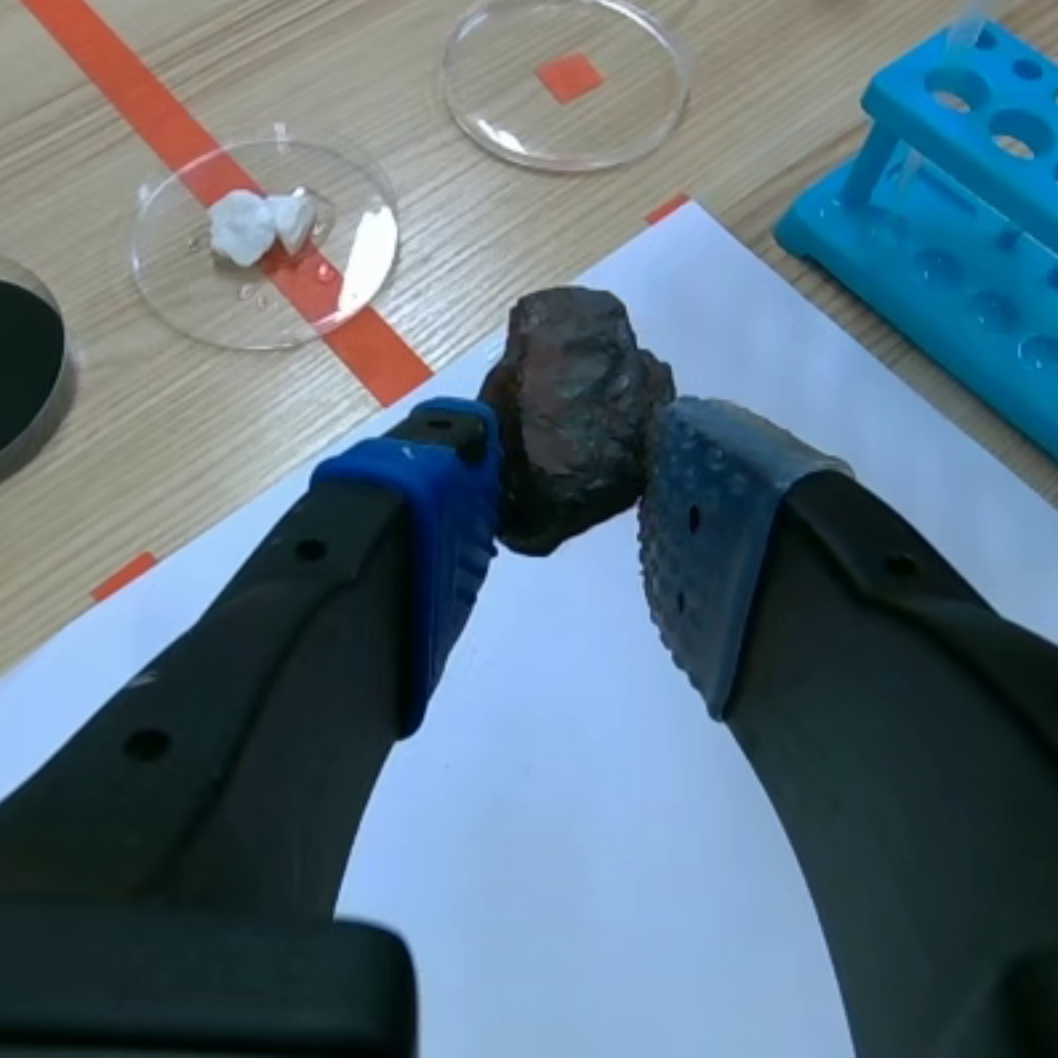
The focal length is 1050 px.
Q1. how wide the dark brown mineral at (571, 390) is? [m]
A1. 0.021 m.

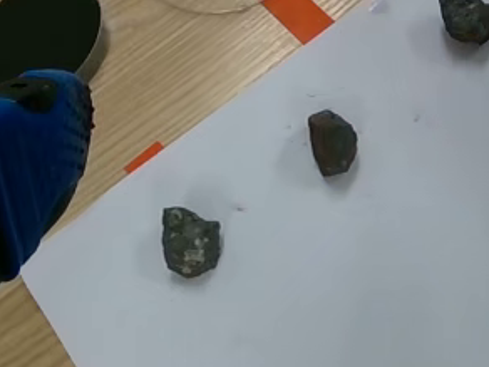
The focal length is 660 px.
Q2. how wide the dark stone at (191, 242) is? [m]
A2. 0.024 m.

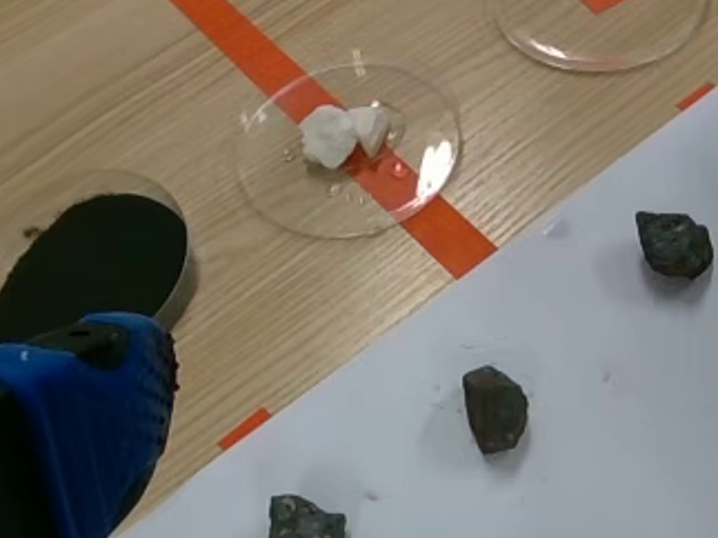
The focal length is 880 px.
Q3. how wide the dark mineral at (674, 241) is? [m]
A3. 0.024 m.

